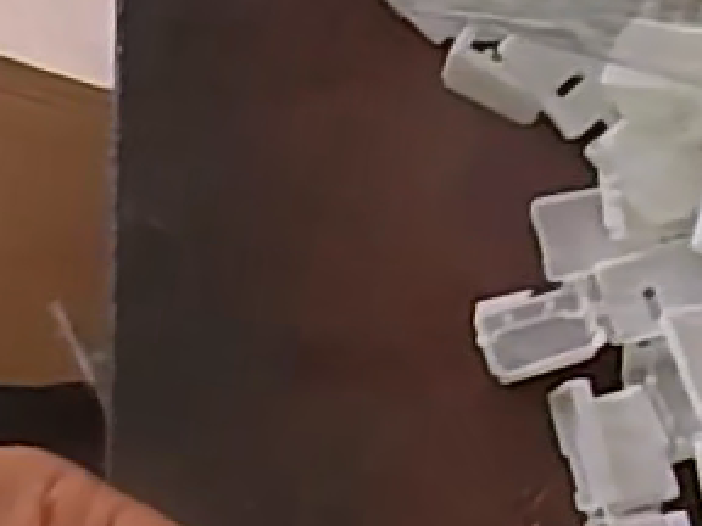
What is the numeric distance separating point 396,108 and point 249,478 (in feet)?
0.312

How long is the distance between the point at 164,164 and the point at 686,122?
0.116m

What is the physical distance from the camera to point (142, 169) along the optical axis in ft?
1.034

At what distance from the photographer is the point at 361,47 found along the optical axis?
0.331m

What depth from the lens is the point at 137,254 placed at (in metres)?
0.310

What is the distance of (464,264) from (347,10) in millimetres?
69

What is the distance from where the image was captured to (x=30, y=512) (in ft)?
0.823

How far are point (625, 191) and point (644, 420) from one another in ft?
0.167

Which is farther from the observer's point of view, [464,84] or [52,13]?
[52,13]

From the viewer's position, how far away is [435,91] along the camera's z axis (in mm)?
330

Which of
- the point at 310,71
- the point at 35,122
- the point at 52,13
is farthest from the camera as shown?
the point at 52,13

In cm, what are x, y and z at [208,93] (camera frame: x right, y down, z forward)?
(-3.4, -4.0, 32.2)

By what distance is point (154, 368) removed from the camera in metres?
0.304

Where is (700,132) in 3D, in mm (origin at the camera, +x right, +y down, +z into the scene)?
(74, -27, 294)

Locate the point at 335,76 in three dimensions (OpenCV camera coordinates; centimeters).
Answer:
(-0.4, -4.4, 32.8)

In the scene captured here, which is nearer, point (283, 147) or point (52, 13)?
point (283, 147)

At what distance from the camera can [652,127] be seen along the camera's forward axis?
29.9 cm

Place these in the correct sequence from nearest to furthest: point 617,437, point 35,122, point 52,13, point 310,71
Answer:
point 617,437 → point 310,71 → point 35,122 → point 52,13

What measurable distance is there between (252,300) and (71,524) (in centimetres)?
7.6

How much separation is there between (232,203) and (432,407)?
65 millimetres

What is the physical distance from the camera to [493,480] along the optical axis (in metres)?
0.303

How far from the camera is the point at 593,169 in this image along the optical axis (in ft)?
1.024

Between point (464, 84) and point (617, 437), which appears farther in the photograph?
point (464, 84)
